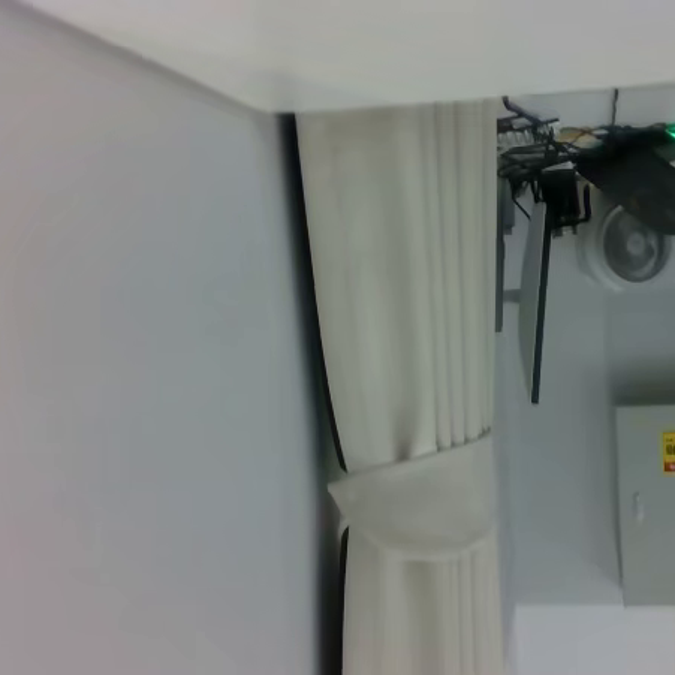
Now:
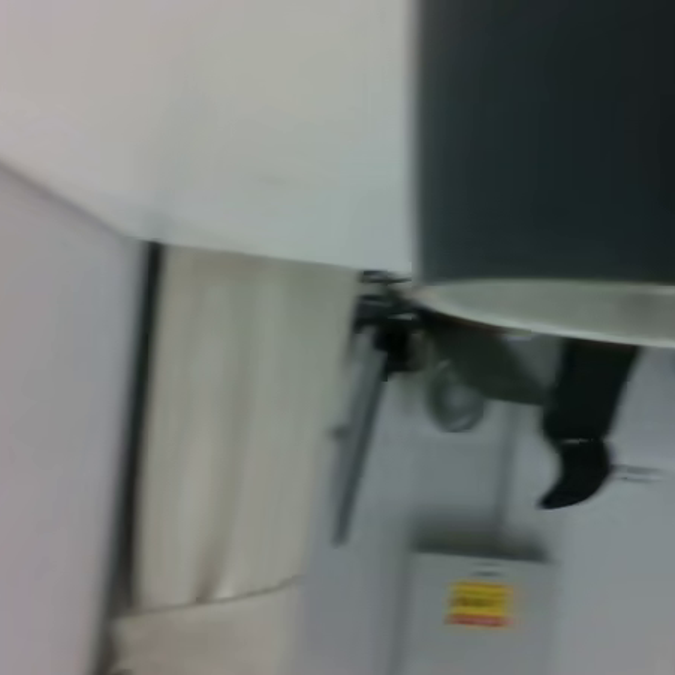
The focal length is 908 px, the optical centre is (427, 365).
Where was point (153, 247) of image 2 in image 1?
[289, 123]
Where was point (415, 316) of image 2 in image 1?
[571, 164]
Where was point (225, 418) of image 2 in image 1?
[390, 280]
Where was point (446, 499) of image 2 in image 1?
[642, 350]
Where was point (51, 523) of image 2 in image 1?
[248, 400]
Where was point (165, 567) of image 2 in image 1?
[363, 432]
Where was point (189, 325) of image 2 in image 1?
[338, 194]
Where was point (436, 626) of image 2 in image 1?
[651, 476]
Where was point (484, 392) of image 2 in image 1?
[662, 228]
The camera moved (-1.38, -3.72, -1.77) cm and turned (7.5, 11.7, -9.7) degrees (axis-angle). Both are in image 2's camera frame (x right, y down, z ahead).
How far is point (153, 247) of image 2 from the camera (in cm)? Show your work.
Same point in image 1: (289, 123)
Lens distortion: small
With the camera's turn undone = (289, 123) rotated by (-7.5, -11.7, 9.7) degrees = (133, 202)
Shift in y = 202 - 247 = -45 px
Pixels from centre = 202 - 365 = -163 px
Depth = (focal length * move down - pixels from centre * move ahead) / shift = (908 * (-3.72) - (-163) * (-1.77)) / (-45) = (-3377.76 - 288.51) / (-45) = -3666.27 / (-45) = 81.5 cm
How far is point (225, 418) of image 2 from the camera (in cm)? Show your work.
Same point in image 1: (390, 280)
Lens distortion: small
With the camera's turn undone = (390, 280) rotated by (-7.5, -11.7, 9.7) degrees = (207, 377)
Shift in y = 377 - 418 = -41 px
Pixels from centre = 377 - 365 = 12 px
Depth = (focal length * move down - pixels from centre * move ahead) / shift = (908 * (-3.72) - 12 * (-1.77)) / (-41) = (-3377.76 - (-21.24)) / (-41) = -3356.52 / (-41) = 81.9 cm
